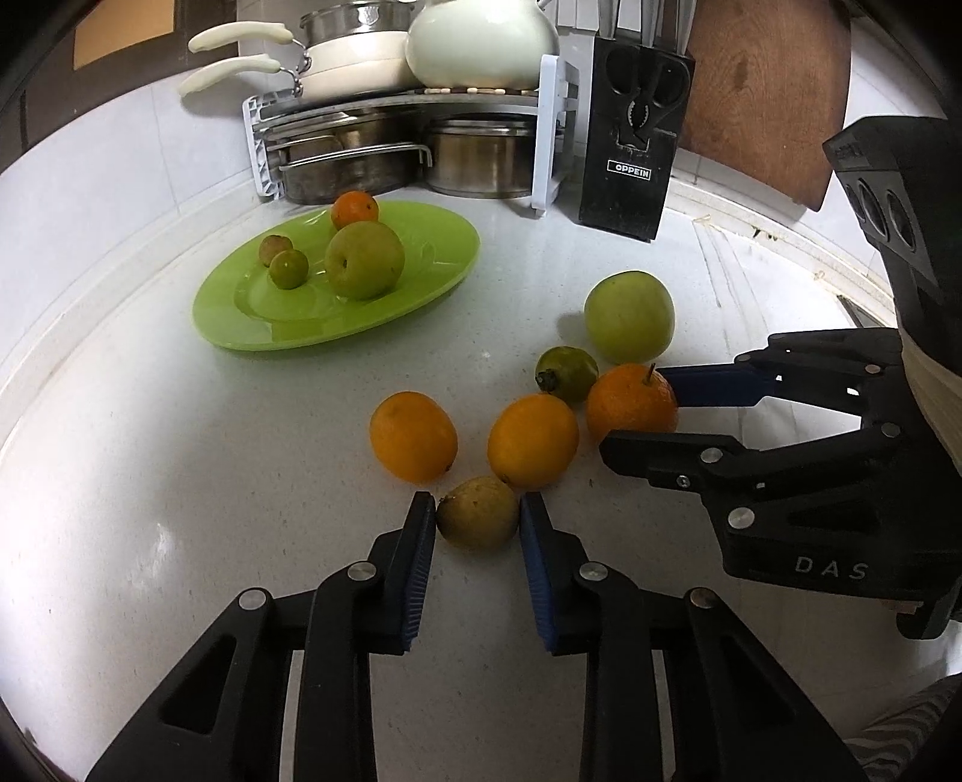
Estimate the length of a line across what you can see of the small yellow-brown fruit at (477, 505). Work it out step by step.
Actual size ≈ 2.4 cm
Edges: (477, 477), (477, 551)
Size in the image = 551 - 477 = 74 px
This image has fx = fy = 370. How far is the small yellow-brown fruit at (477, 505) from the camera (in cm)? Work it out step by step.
Distance = focal length · actual size / size in the image = 370 · 2.4 / 74 = 12.0 cm
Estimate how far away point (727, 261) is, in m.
0.307
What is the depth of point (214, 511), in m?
0.128
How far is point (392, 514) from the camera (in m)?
0.135
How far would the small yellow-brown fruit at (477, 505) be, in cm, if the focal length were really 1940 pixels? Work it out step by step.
Distance = focal length · actual size / size in the image = 1940 · 2.4 / 74 = 62.9 cm
